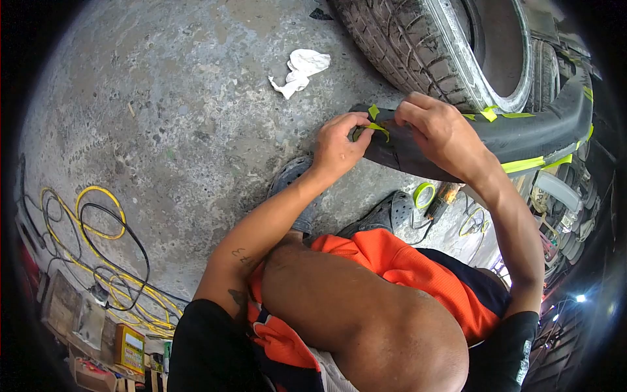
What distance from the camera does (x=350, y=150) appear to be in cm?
31.3

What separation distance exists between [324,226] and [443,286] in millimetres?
359

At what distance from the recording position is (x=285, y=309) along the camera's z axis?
0.156m

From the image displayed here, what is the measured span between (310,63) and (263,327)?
1.310 feet

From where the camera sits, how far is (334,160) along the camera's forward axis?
314mm

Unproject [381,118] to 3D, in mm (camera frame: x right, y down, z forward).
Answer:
(109, -156, 325)

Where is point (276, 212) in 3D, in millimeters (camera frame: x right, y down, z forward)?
(-71, 11, 310)

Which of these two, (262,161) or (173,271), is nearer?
(262,161)

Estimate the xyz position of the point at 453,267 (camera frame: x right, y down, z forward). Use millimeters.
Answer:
(223, 103, 273)

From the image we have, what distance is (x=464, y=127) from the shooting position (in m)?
0.178

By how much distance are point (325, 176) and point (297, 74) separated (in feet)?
0.638

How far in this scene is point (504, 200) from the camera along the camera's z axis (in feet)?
0.560

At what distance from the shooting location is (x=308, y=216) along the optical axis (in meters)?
0.403

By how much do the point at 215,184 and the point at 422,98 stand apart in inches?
15.43

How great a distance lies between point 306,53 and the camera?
28.3 centimetres

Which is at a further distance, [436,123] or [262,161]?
[262,161]

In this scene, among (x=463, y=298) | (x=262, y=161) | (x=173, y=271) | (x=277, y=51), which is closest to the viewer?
(x=463, y=298)

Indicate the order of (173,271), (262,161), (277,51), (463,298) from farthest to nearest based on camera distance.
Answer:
(173,271)
(262,161)
(277,51)
(463,298)

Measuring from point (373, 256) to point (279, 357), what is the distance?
26.9 centimetres

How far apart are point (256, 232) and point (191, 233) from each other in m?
0.247

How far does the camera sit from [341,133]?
295 millimetres

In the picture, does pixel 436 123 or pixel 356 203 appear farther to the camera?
pixel 356 203

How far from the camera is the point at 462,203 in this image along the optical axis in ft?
2.484
